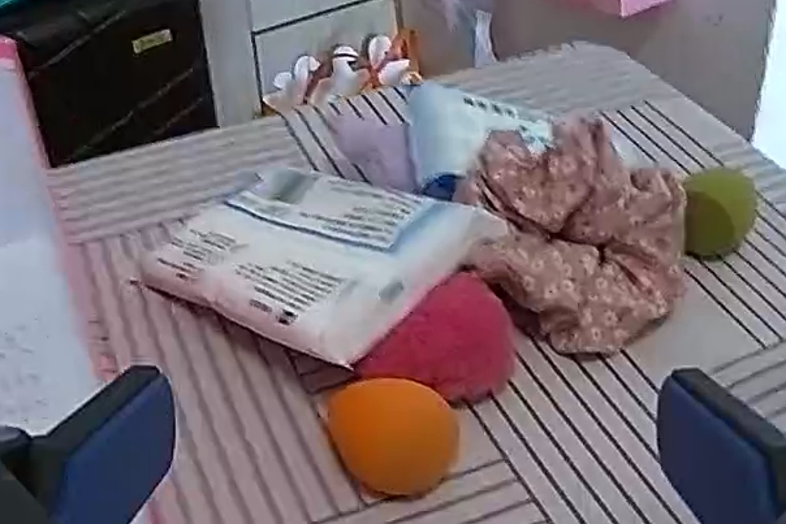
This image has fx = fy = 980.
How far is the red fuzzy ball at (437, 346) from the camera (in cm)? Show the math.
Real span ≈ 4.2 cm
Edge pixels: (408, 315), (484, 397)
Apparent span = √((484 - 408)² + (397 - 315)²) = 112 px
Depth = focal length × real span / apparent span = 980 × 4.2 / 112 = 36.8 cm
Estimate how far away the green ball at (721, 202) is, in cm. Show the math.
Real span ≈ 4.2 cm
Edge pixels: (720, 168), (724, 259)
Apparent span = √((724 - 720)² + (259 - 168)²) = 91 px
Depth = focal length × real span / apparent span = 980 × 4.2 / 91 = 45.2 cm
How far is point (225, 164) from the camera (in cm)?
51.2
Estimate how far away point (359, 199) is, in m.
0.408
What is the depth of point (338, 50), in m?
1.486
